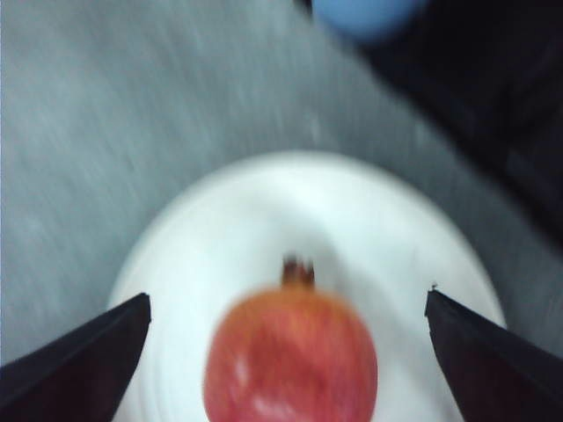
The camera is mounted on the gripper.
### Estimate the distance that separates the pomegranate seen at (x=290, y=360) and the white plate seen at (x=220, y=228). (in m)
approx 0.102 m

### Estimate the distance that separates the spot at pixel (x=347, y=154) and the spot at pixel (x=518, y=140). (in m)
approx 0.091 m

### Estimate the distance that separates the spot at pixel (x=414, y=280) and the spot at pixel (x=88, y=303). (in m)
approx 0.193 m

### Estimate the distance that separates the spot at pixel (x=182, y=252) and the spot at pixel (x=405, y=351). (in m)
approx 0.133 m

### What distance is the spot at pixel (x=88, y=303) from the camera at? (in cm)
Close to 24.4 cm.

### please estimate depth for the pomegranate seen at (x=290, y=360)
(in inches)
It's roughly 5.8 in from the lens.

